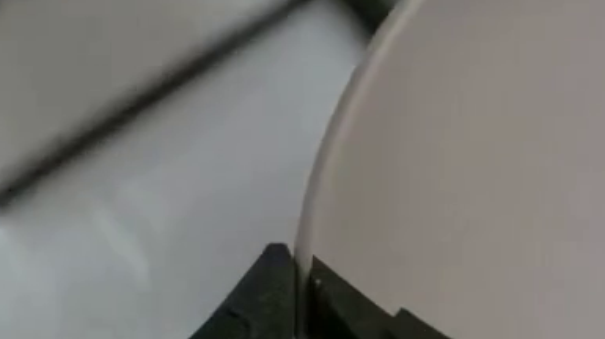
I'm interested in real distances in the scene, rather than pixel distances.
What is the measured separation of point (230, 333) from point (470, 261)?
78mm

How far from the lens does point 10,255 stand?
7.30 inches

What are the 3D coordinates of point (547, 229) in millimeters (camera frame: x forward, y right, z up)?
(132, 59, -15)

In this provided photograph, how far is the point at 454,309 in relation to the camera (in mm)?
126

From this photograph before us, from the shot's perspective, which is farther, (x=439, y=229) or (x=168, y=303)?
(x=168, y=303)

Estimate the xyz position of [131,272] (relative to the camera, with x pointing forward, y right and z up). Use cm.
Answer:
(20.1, -7.0, -4.2)

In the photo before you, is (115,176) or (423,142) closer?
(423,142)

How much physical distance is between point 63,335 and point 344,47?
190 millimetres

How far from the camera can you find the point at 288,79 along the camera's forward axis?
251 mm

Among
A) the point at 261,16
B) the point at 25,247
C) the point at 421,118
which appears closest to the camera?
the point at 421,118

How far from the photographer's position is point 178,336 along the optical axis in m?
0.203

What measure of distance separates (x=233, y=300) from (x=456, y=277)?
0.067 meters

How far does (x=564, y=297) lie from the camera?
5.30 inches

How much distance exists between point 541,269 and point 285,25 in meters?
0.173

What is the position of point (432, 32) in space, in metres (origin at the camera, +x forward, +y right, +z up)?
(0.115, 0.028, 0.030)

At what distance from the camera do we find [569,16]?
12.7 cm

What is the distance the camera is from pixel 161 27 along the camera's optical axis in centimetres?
23.2

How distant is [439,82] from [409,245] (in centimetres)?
3.8

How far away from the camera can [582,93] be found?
0.131 metres

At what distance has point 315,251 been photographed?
0.110 metres

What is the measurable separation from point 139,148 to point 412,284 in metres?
0.138

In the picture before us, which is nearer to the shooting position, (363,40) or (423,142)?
(423,142)

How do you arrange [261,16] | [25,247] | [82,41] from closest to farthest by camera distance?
[25,247] → [82,41] → [261,16]
